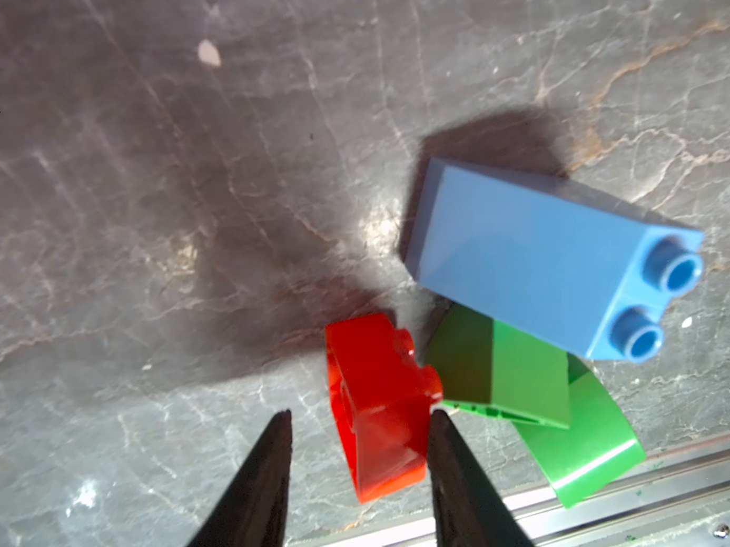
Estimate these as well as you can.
The red brick near (376, 408) and the blue brick near (540, 266) differ in distance from the gripper's fingertips, and the closer object is the red brick.
For the green brick near (503, 369) versus the blue brick near (540, 266) in the camera frame, the vertical direction is down.
Since the red brick near (376, 408) won't move, the green brick near (503, 369) must go to the left in the image to meet it.
